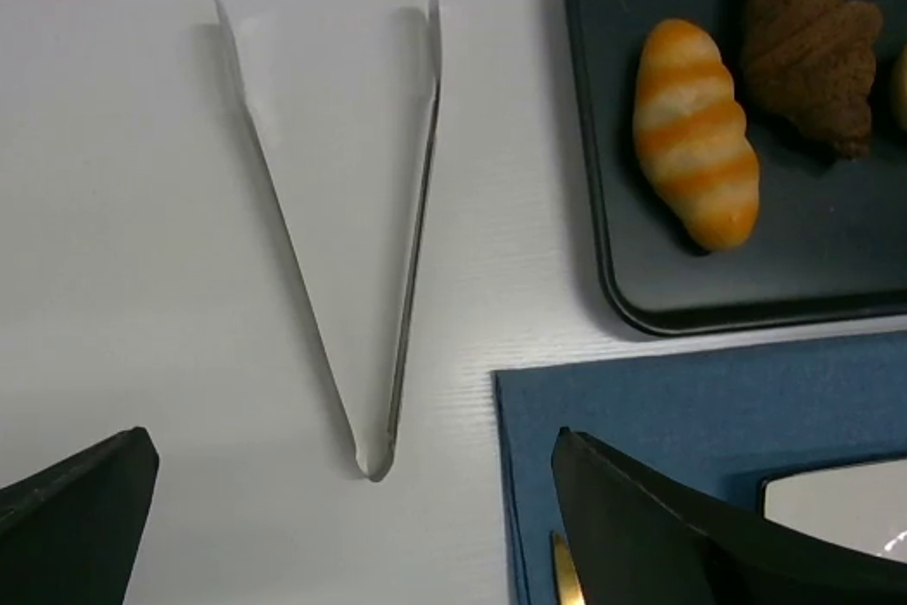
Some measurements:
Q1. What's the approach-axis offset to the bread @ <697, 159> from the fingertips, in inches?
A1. It's 8.9 in.

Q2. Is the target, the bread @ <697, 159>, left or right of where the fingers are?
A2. My answer: right.

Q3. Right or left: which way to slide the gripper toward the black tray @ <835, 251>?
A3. Right!

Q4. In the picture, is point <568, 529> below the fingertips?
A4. Yes.

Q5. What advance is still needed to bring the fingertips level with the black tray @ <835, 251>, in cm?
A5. Roughly 21.5 cm.

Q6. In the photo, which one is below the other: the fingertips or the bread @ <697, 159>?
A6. The fingertips appear below the bread @ <697, 159> in the photo.

